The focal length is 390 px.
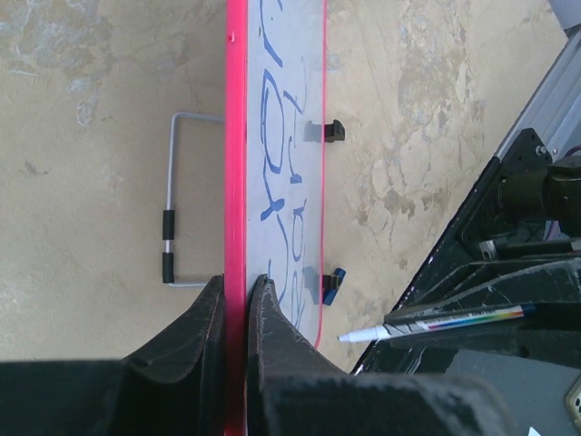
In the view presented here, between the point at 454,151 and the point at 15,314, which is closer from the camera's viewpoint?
the point at 15,314

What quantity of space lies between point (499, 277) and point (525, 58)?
0.459 meters

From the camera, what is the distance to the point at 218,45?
1.173 ft

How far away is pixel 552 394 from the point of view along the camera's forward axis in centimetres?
59.9

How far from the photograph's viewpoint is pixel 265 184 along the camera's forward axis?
0.486ft

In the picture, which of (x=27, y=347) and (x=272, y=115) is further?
(x=27, y=347)

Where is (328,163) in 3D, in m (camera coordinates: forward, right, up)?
(0.415, 0.039, 0.058)

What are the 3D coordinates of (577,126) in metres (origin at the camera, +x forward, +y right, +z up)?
(0.616, 0.432, 0.137)

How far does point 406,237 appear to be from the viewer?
468 millimetres

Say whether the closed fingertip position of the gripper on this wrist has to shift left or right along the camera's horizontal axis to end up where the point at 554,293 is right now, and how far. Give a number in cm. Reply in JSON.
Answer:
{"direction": "right", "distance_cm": 16.0}

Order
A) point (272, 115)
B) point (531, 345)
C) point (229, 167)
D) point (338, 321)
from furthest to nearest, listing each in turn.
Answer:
point (338, 321) > point (531, 345) > point (272, 115) > point (229, 167)

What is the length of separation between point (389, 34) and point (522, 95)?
23.9 cm

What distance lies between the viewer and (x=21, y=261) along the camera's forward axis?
0.939 feet

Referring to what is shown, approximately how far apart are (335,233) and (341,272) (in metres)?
0.042

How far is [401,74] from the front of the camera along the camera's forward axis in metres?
0.461

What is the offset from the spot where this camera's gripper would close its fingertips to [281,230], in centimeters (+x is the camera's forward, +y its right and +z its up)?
(3.1, 1.5, 2.0)

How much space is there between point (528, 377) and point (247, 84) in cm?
63.1

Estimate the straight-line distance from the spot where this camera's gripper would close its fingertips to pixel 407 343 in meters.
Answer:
0.169

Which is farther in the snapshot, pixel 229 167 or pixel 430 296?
pixel 430 296

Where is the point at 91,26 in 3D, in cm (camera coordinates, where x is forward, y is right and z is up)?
(30.7, -16.4, 15.7)

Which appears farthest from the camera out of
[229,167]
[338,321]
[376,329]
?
[338,321]

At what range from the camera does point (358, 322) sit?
438mm

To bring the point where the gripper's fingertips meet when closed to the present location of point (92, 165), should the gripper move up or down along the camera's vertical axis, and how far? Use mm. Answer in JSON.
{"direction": "up", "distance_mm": 69}

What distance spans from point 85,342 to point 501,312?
30.9 centimetres

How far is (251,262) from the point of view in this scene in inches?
4.99

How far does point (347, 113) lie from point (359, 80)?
41mm

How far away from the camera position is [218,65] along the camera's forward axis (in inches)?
14.09
